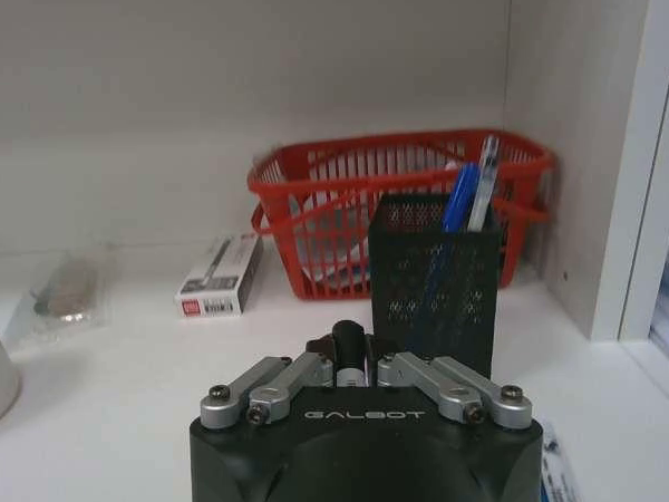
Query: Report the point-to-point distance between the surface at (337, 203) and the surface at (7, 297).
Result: 39.4cm
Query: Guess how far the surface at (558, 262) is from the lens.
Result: 35.7cm
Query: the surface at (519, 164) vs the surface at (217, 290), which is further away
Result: the surface at (217, 290)
